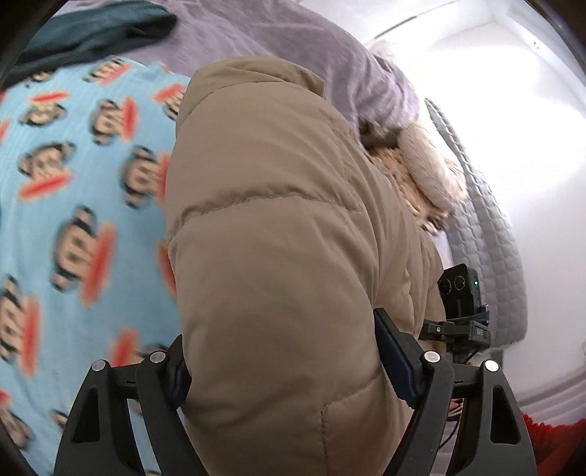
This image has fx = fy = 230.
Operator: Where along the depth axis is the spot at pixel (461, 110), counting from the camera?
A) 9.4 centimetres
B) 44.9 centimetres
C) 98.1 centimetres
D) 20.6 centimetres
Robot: C) 98.1 centimetres
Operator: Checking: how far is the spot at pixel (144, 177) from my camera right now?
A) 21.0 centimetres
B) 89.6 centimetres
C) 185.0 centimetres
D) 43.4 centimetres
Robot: A) 21.0 centimetres
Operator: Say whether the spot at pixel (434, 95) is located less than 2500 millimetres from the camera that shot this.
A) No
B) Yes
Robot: B) Yes
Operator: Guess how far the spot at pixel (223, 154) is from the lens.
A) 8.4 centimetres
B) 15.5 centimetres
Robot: A) 8.4 centimetres
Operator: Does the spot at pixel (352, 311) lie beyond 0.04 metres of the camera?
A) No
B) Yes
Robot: B) Yes
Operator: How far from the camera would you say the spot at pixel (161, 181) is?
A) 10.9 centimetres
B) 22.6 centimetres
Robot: B) 22.6 centimetres
